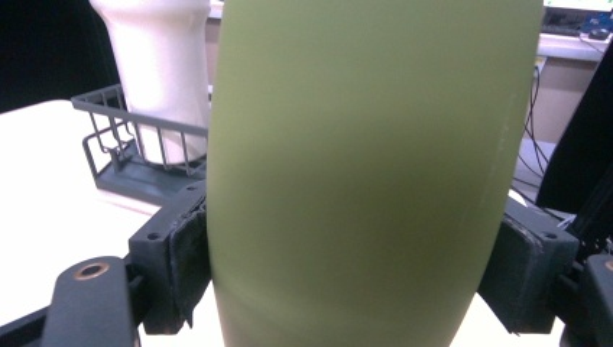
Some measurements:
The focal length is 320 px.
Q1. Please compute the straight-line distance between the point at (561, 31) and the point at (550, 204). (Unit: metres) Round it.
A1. 0.75

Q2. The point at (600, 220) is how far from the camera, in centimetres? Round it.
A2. 107

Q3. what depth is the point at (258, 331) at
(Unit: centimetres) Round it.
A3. 7

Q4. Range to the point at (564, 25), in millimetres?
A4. 1413

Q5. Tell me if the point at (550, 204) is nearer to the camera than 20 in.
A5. Nope

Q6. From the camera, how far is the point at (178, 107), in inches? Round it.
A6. 12

